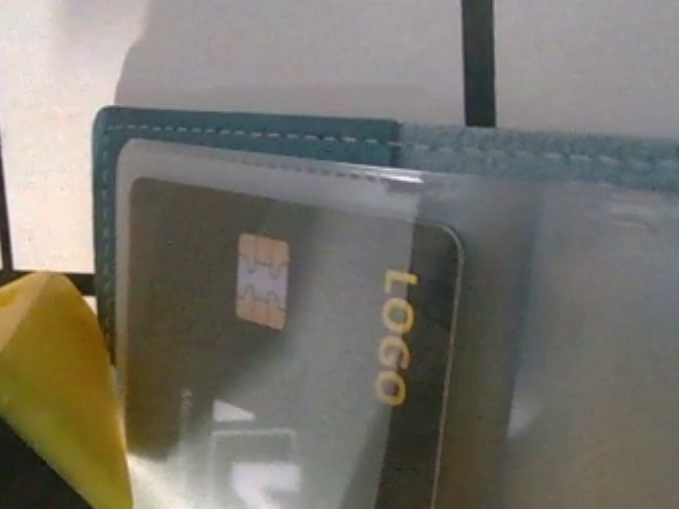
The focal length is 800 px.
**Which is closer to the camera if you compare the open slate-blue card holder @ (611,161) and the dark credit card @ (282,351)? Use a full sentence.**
Depth-wise, of the open slate-blue card holder @ (611,161) and the dark credit card @ (282,351), the nearer is the open slate-blue card holder.

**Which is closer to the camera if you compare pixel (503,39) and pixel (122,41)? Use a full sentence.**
Depth-wise, of pixel (503,39) and pixel (122,41), the nearer is pixel (503,39).

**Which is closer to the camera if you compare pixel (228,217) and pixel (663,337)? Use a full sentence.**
Depth-wise, of pixel (228,217) and pixel (663,337), the nearer is pixel (663,337).

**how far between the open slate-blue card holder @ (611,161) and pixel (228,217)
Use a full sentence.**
The Euclidean distance from the open slate-blue card holder @ (611,161) to pixel (228,217) measures 2.1 in.

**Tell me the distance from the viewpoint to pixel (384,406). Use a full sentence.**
In this image, the depth of pixel (384,406) is roughly 3.9 in.

